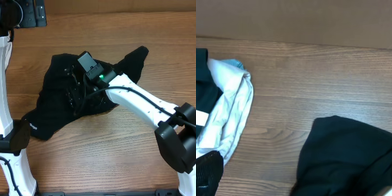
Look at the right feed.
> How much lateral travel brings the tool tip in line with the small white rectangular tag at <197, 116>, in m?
0.216 meters to the left, more or less.
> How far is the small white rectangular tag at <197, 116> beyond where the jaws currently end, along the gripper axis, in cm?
Approximately 22.0 centimeters.
